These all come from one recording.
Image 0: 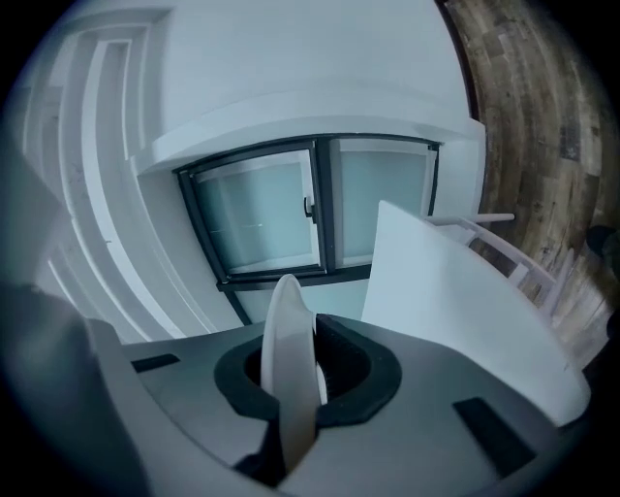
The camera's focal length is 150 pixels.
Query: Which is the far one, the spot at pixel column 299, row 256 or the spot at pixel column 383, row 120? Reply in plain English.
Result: Looking at the spot at pixel column 299, row 256 and the spot at pixel column 383, row 120, the one further back is the spot at pixel column 299, row 256.
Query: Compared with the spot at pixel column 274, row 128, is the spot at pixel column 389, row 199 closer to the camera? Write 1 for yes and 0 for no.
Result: 0
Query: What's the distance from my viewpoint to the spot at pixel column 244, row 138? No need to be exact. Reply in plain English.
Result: In this image, the depth of the spot at pixel column 244, row 138 is roughly 493 millimeters.
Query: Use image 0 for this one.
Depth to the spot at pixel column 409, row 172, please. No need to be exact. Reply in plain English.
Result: Along the camera's viewing axis, the spot at pixel column 409, row 172 is 776 millimeters out.
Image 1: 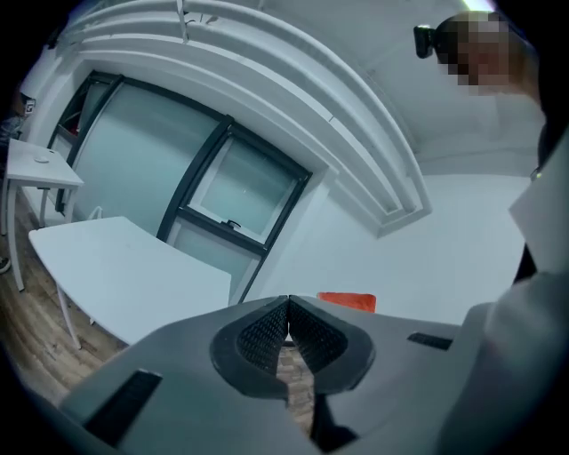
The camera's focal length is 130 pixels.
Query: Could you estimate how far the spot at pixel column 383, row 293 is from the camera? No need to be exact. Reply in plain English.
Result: The depth of the spot at pixel column 383, row 293 is 1043 millimeters.
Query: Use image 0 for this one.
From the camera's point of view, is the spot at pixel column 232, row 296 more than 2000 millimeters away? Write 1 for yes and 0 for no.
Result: 0
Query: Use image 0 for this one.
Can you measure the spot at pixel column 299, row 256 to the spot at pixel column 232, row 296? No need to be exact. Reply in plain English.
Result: distance from the spot at pixel column 299, row 256 to the spot at pixel column 232, row 296 is roughly 743 millimeters
